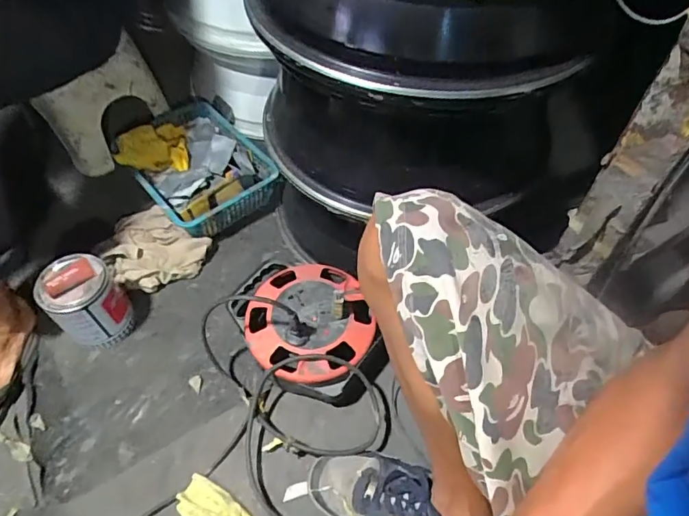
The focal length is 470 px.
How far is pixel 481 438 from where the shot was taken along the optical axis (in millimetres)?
381

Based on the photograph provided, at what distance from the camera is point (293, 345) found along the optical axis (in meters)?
0.70

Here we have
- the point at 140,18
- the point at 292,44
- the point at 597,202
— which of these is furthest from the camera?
the point at 140,18

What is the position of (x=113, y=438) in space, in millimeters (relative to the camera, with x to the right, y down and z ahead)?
(-351, 274, 719)

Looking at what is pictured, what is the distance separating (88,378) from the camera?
77.2 centimetres

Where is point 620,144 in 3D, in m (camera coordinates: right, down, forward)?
(0.239, -0.098, 0.410)

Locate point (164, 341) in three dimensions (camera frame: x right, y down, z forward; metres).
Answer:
(-0.307, 0.142, 0.807)

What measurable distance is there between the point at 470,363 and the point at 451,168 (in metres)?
0.32

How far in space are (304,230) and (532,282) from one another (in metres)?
0.56

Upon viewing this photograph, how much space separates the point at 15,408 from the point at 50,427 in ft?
0.21

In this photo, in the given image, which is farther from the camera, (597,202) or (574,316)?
(597,202)

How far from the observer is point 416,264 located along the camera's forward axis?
1.263ft

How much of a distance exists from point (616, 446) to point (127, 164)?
0.92 metres

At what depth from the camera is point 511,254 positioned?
1.294 ft

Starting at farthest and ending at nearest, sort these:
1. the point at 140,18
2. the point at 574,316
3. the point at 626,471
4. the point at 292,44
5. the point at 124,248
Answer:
the point at 140,18 > the point at 124,248 > the point at 292,44 > the point at 574,316 > the point at 626,471

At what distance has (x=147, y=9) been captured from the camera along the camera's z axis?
4.362 feet

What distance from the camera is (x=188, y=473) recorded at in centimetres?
68.3

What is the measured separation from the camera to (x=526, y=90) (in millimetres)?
518

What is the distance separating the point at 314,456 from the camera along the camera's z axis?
68.1cm

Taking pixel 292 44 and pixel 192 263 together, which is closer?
pixel 292 44

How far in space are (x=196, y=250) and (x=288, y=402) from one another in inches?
13.36

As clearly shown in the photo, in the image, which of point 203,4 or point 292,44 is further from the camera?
point 203,4

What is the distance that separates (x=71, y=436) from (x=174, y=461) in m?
0.17
